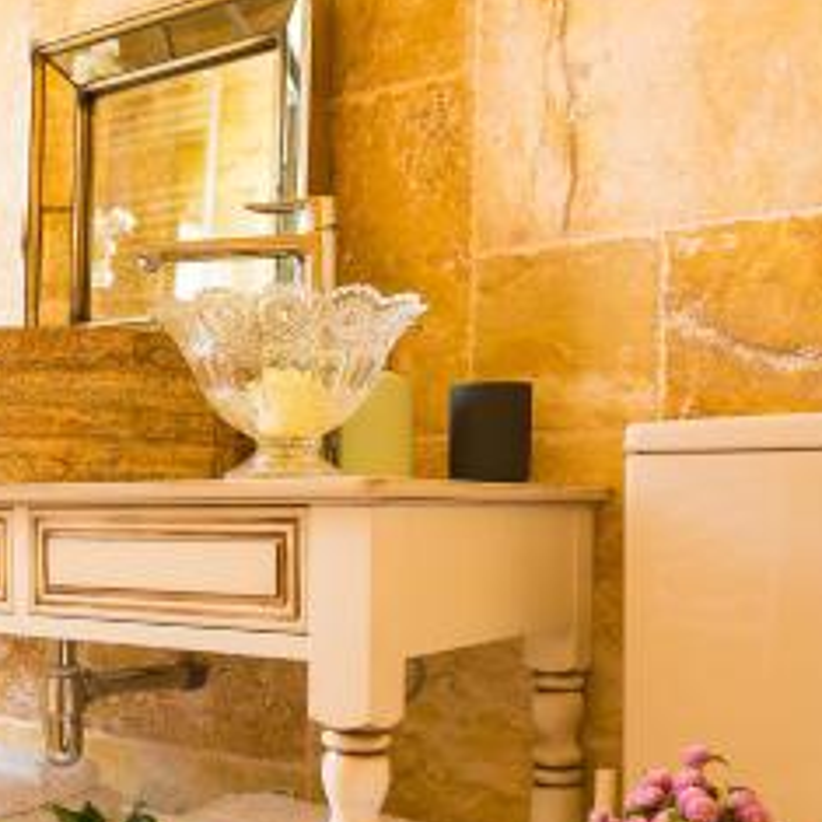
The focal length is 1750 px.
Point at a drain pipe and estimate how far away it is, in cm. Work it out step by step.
Pixel: (99, 687)
Opposite edges: (47, 715), (197, 659)
Size in the image = sqrt((197 - 47)^2 + (715 - 659)^2) = 160 px
Real size ≈ 15.9 cm
Distance from the camera = focal length * real size / size in the image = 1750 * 15.9 / 160 = 173.9 cm
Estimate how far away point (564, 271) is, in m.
1.555
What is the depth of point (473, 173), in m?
1.610
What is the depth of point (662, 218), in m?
1.495
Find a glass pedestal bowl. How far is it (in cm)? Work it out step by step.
Pixel: (288, 365)
Opposite edges: (197, 376), (424, 309)
Size in the image = sqrt((424 - 197)^2 + (376 - 309)^2) = 237 px
Real size ≈ 18.9 cm
Distance from the camera = focal length * real size / size in the image = 1750 * 18.9 / 237 = 139.6 cm
